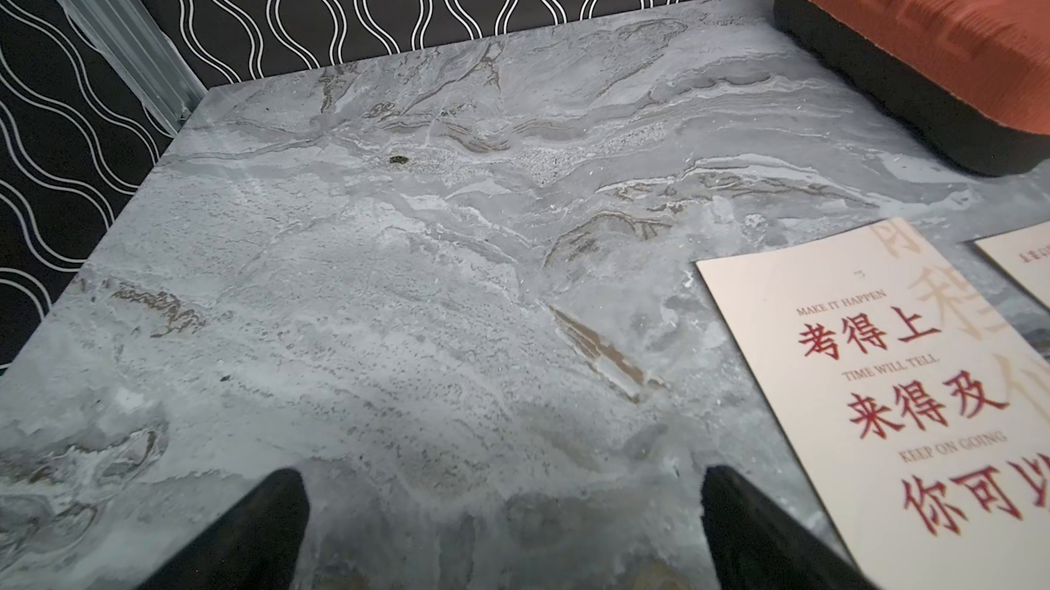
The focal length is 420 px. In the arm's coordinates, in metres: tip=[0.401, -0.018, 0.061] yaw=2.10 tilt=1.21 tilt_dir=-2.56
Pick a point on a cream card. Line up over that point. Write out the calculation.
Cream card: at (950, 444)
Where the gripper would land: (529, 543)
Offset right in the image ≈ 0.138 m
Offset up in the image ≈ 0.021 m
Image right, in the arm's axes = (cos(yaw), sin(yaw)) = (cos(2.10), sin(2.10)) = (-0.505, 0.863)
Image up, in the arm's axes = (-sin(yaw), cos(yaw)) = (-0.863, -0.505)
Move = offset right × image right + offset up × image up = 0.138 × (-0.505, 0.863) + 0.021 × (-0.863, -0.505) = (-0.088, 0.108) m
Target = tip + move = (0.401, -0.018) + (-0.088, 0.108) = (0.313, 0.090) m
Distance to move = √((-0.088)² + 0.108²) = 0.139 m
Lined up to begin with (within 0.02 m)? 0.139 ≥ 0.02, so no
